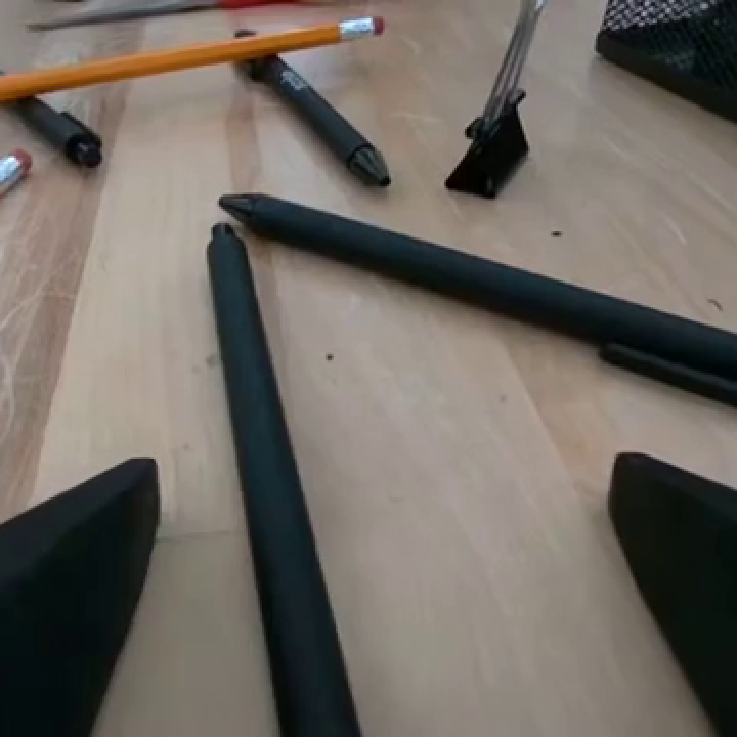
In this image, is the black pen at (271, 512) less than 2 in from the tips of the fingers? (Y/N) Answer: Y
